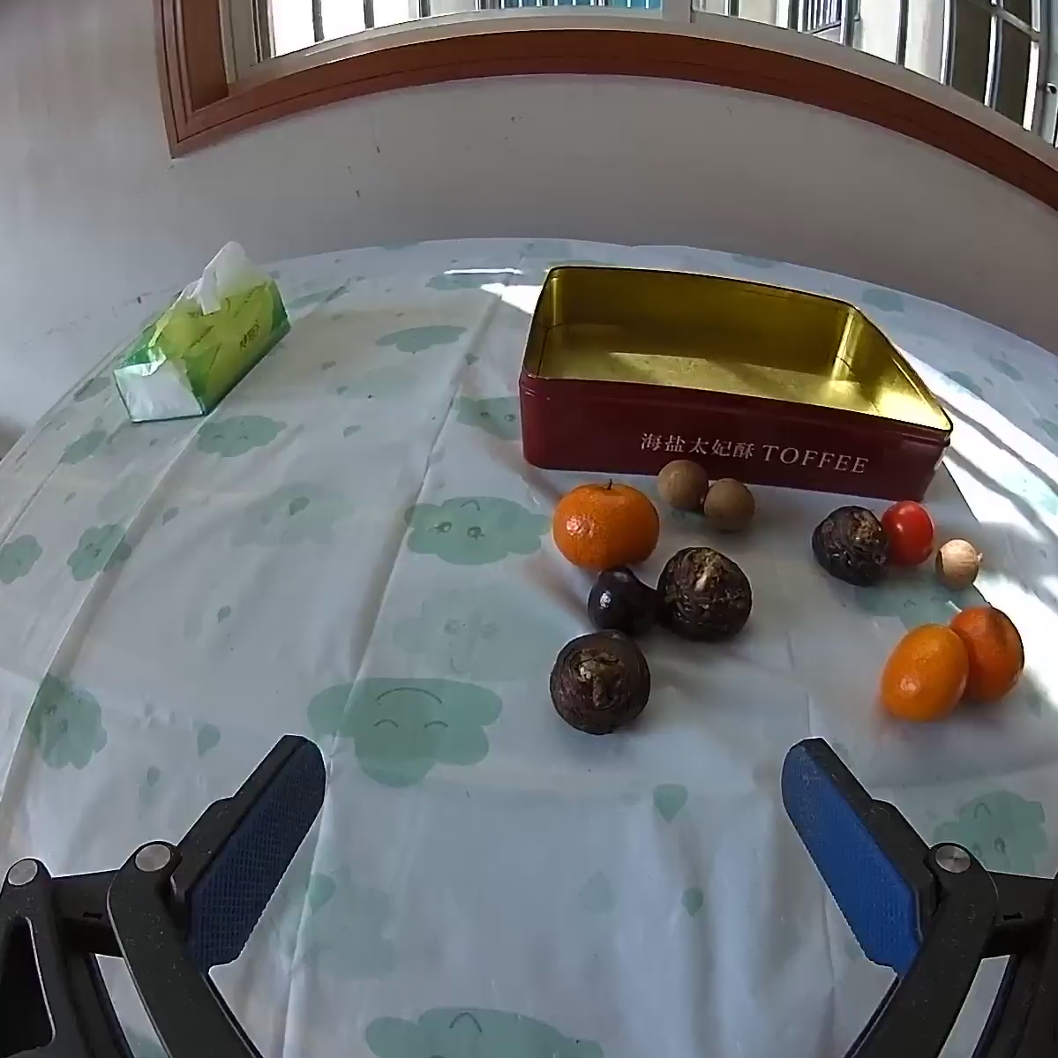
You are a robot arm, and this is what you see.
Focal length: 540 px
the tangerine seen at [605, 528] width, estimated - 4.2 centimetres
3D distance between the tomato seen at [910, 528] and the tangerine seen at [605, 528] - 14.8 centimetres
